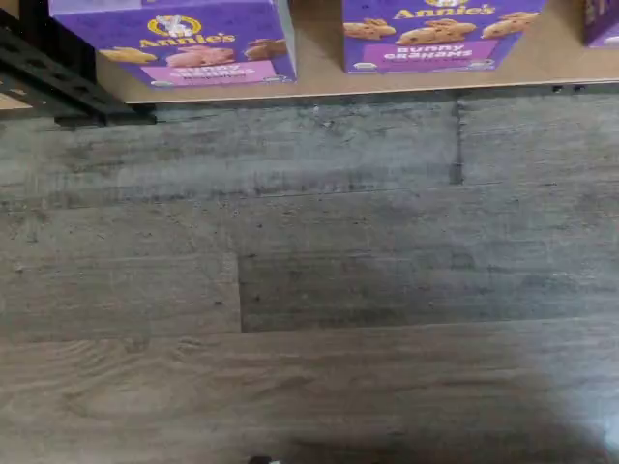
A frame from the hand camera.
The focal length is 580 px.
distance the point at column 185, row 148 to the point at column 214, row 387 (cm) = 25.6
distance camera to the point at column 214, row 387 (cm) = 61.8
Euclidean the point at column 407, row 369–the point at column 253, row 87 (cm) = 32.1
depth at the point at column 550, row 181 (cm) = 60.1
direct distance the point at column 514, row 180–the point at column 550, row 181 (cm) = 3.7
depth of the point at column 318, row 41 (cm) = 54.5
